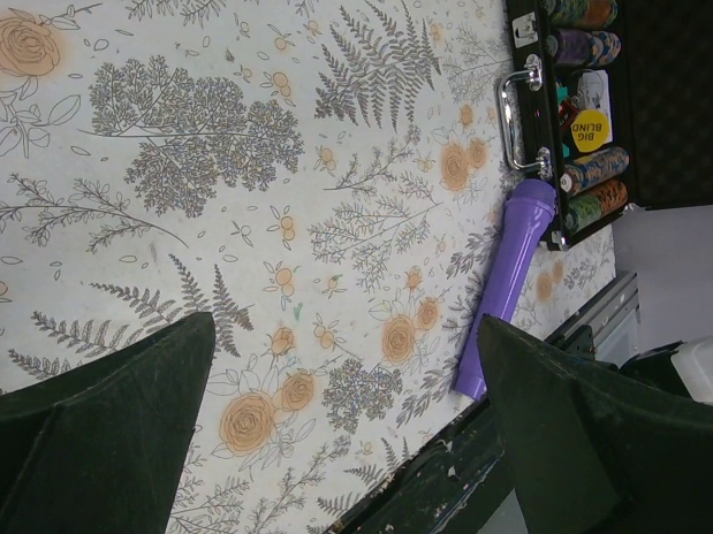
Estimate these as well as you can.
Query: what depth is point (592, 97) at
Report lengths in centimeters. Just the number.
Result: 56
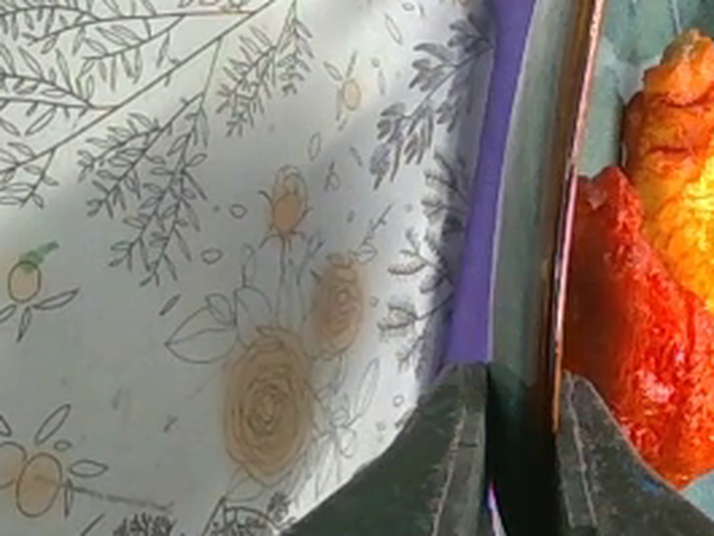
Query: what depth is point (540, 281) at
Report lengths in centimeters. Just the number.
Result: 13
